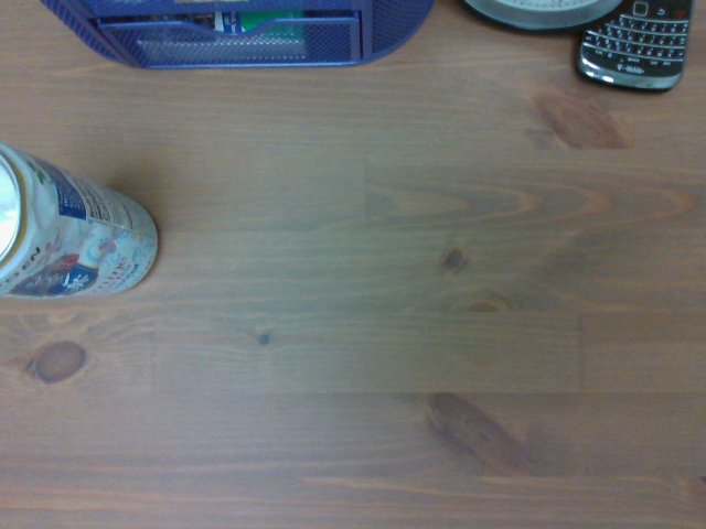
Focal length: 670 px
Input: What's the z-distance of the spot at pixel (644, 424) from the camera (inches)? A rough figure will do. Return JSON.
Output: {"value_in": 15}
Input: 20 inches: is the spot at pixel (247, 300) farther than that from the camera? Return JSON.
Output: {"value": false}
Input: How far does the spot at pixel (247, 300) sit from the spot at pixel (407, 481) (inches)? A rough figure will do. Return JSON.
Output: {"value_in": 5}
